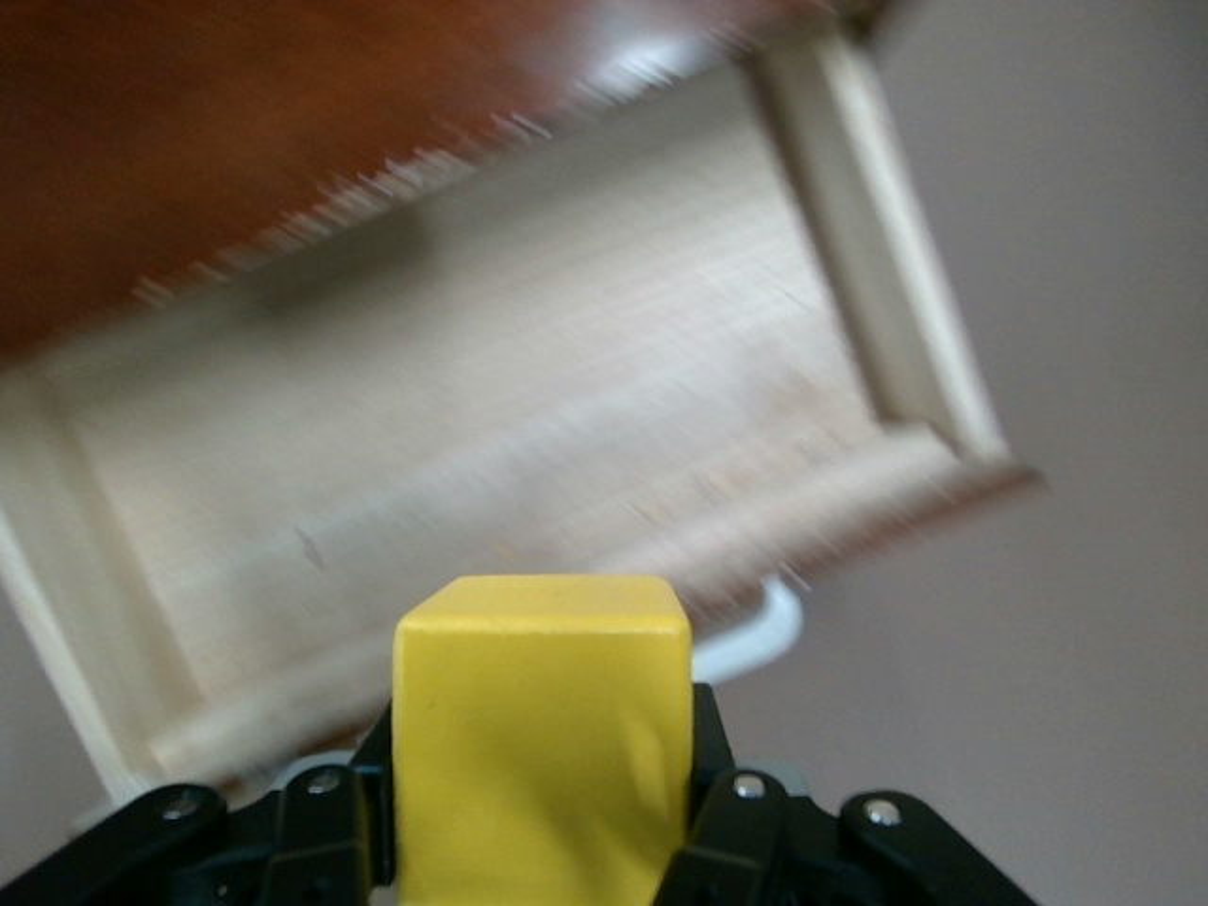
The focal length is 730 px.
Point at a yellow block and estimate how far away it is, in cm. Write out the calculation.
Pixel: (542, 687)
Edges: (395, 740), (689, 740)
Size in pixels = 689 - 395 = 294 px
True size ~ 4.7 cm
Distance from the camera = focal length * true size / size in pixels = 730 * 4.7 / 294 = 11.7 cm
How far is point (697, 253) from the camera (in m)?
0.284
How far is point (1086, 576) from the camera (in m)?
0.412
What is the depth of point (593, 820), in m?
0.117
